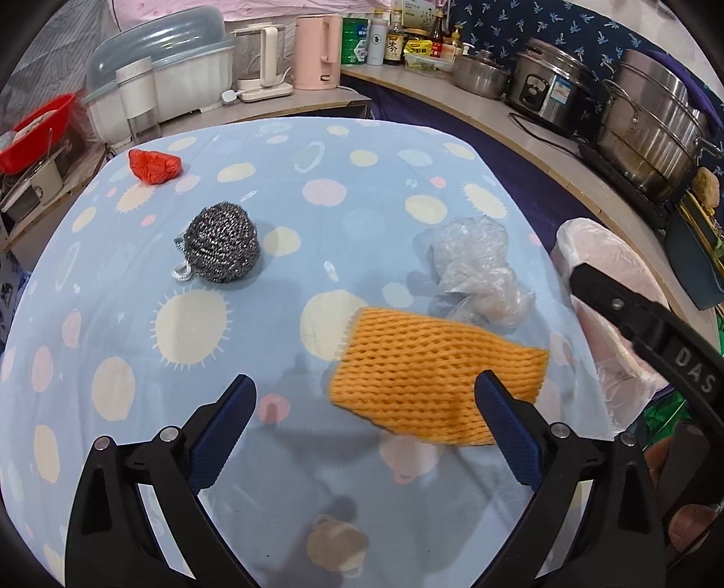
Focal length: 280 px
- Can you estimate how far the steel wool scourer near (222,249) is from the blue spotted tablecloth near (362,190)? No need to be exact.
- 17 centimetres
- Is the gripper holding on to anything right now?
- No, nothing.
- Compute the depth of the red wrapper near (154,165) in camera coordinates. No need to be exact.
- 24 centimetres
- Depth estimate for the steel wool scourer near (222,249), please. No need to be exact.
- 17 centimetres
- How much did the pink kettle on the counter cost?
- I can't tell its price from the photo.
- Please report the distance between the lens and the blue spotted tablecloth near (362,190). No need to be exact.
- 28 centimetres
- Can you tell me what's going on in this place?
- This looks like a kitchen, with a table covered by a light blue cloth with pale spots. On it are an orange textured cloth, a steel wool scourer, a crumpled clear plastic bag and a small crumpled red item. Counters around the table hold pots, bottles and kitchen appliances.
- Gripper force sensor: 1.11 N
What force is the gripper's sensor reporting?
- The gripper force sensor reads 1.11 N.
